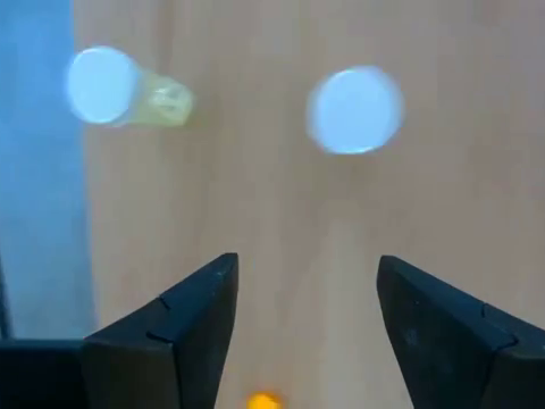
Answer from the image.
- If the picture were rotated 270 degrees clockwise, would the white cap at pixel <355, 113> appear below or above the pale yellow bottle at pixel <120, 96>?
[A] above
[B] below
- A
- Hauling the pale yellow bottle at pixel <120, 96> over to the white cap at pixel <355, 113>, which side of the pale yellow bottle at pixel <120, 96> is the trailing side, left or right?
[A] right
[B] left
- B
